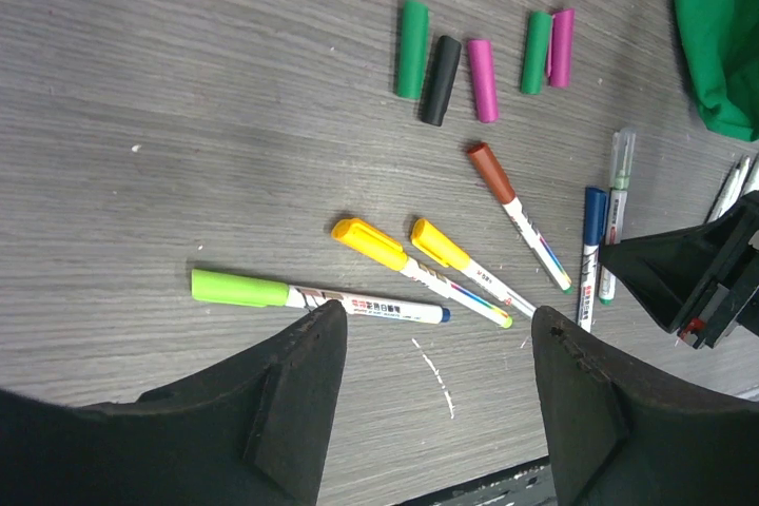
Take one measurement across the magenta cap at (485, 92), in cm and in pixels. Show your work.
Physical size: about 4.0 cm
Endpoints: (478, 39), (490, 121)
Size in the image = sqrt((490 - 478)^2 + (121 - 39)^2) = 83 px
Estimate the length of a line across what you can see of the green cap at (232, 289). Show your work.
Physical size: about 4.0 cm
Endpoints: (192, 283), (287, 299)
Size in the image = sqrt((287 - 192)^2 + (299 - 283)^2) = 96 px
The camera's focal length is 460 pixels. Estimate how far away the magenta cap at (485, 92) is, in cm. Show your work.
Distance from the camera = focal length * physical size / size in the image = 460 * 4.0 / 83 = 22.2 cm
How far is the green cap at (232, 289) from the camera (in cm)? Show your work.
Distance from the camera = focal length * physical size / size in the image = 460 * 4.0 / 96 = 19.2 cm
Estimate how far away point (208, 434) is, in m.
0.061
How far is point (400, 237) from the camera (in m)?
0.247
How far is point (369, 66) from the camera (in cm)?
20.9
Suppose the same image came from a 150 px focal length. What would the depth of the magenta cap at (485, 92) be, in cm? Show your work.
Distance from the camera = focal length * physical size / size in the image = 150 * 4.0 / 83 = 7.2 cm
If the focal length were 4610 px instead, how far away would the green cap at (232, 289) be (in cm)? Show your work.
Distance from the camera = focal length * physical size / size in the image = 4610 * 4.0 / 96 = 192.1 cm
